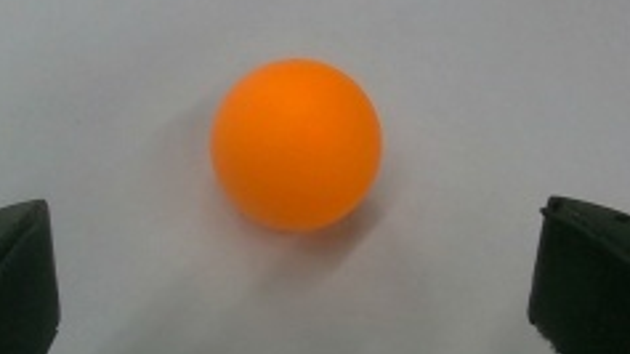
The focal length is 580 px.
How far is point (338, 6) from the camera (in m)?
0.192
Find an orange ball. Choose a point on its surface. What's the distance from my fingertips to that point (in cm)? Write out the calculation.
Where the fingertips would meet: at (286, 230), depth ≈ 11.4 cm
Orange ball: at (296, 126), depth ≈ 12.0 cm
Ahead = object depth − fingertip depth = 12.0 − 11.4 = 0.6 cm
Right of the fingertips ≈ 0.3 cm
Down from the fingertips ≈ -2.1 cm
Total distance = √(ahead² + right² + down²) = √(0.6² + 0.3² + (-2.1)²) = 2.2 cm
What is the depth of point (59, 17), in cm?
18.0
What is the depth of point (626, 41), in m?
0.194
